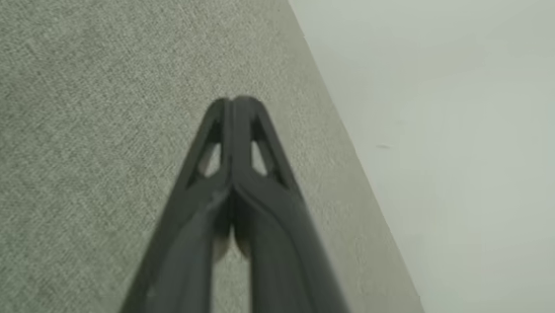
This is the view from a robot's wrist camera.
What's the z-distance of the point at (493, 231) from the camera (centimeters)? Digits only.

75.7

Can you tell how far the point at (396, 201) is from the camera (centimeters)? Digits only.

75.2

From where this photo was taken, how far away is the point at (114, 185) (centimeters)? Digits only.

16.6

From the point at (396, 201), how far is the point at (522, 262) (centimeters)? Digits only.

20.2

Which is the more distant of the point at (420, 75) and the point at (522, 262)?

point at (522, 262)

